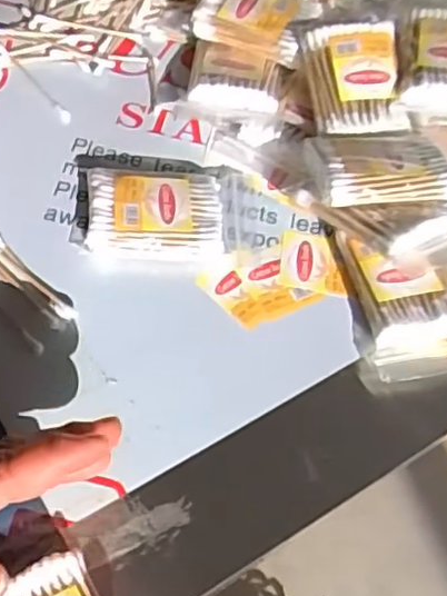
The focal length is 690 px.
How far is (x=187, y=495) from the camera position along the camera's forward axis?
328 mm

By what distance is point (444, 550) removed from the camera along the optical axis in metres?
0.806

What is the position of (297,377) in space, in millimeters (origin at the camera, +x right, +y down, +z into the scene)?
(38, 42, 369)

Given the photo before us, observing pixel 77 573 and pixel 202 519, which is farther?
pixel 202 519

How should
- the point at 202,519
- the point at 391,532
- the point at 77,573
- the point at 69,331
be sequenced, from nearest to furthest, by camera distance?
the point at 77,573 < the point at 202,519 < the point at 69,331 < the point at 391,532

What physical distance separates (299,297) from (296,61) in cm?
15.9

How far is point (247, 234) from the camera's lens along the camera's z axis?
41.5 cm

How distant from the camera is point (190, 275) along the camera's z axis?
391mm

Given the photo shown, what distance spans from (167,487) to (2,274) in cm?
14.6

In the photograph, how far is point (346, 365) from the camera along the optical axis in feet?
1.249

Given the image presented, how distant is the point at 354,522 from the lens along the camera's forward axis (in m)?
0.771

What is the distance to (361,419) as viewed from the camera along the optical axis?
365 mm

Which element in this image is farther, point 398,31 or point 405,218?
point 398,31

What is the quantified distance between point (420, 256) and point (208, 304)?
0.116 m

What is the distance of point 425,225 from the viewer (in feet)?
1.258

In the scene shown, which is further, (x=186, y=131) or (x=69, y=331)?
(x=186, y=131)

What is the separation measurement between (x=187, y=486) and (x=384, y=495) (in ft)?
1.721

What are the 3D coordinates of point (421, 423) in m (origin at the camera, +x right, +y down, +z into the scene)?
(0.102, 0.065, 0.372)

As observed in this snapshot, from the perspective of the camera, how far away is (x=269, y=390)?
36.4 centimetres

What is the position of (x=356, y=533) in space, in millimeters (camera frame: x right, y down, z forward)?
(144, 257, 770)

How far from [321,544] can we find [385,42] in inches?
21.08

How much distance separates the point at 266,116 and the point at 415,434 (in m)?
0.207

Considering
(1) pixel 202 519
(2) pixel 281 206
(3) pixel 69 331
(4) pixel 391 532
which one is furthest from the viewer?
(4) pixel 391 532
